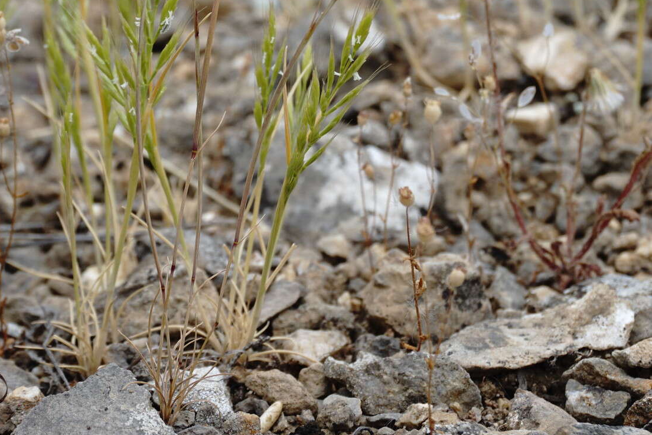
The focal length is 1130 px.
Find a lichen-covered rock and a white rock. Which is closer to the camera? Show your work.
Lichen-covered rock: at (98, 433), depth ≈ 28.7 cm
White rock: at (545, 334), depth ≈ 31.9 cm
Compare the depths: 28.7 < 31.9
Closer: lichen-covered rock
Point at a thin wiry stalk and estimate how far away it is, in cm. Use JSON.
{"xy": [326, 10], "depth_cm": 25.4}
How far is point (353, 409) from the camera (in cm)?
30.1
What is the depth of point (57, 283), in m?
0.377
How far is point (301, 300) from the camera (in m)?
0.352
